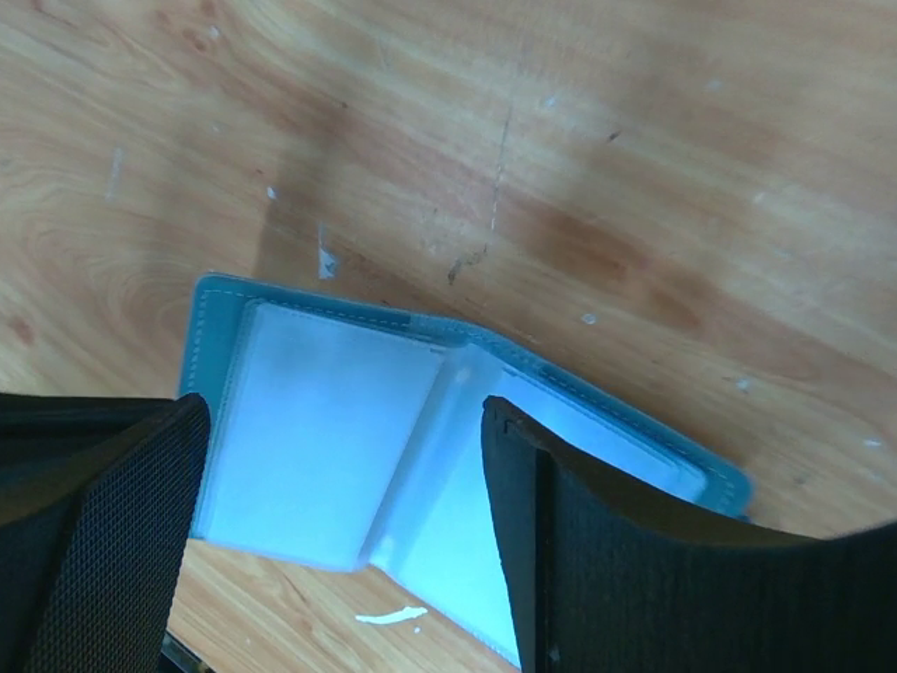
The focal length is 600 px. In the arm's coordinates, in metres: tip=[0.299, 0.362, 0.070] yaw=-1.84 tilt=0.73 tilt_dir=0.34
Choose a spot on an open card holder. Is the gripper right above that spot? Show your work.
Open card holder: pixel (320, 435)
Where the gripper would land: (387, 381)
Offset right in the image ≈ -0.020 m
Offset up in the image ≈ -0.020 m
Image right, in the arm's axes = (cos(yaw), sin(yaw)) = (cos(-1.84), sin(-1.84)) = (-0.266, -0.964)
Image up, in the arm's axes = (-sin(yaw), cos(yaw)) = (0.964, -0.266)
Move = offset right × image right + offset up × image up = -0.020 × (-0.266, -0.964) + (-0.020) × (0.964, -0.266) = (-0.014, 0.025) m
New position = tip + move = (0.299, 0.362) + (-0.014, 0.025) = (0.285, 0.387) m
Distance to move = √((-0.014)² + 0.025²) = 0.029 m
Lined up (within 0.02 m)? 0.029 ≥ 0.02, so no
